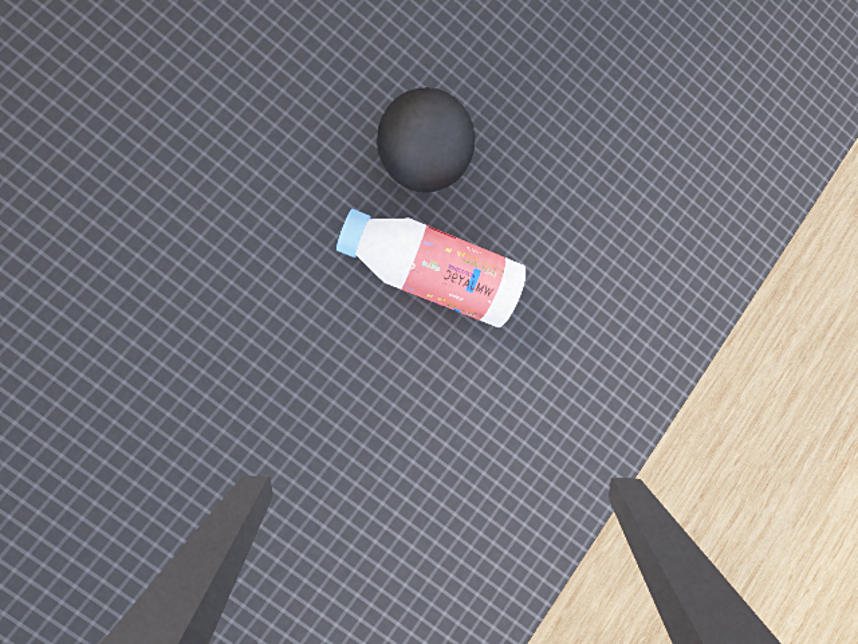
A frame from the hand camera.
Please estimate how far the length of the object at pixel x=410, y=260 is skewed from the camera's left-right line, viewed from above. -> 21 degrees
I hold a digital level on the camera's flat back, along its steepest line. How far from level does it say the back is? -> 9 degrees
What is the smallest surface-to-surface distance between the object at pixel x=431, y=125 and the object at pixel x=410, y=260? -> 2.0 cm
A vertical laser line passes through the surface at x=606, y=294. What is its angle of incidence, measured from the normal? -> 0 degrees
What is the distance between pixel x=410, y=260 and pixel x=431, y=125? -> 8.3 cm
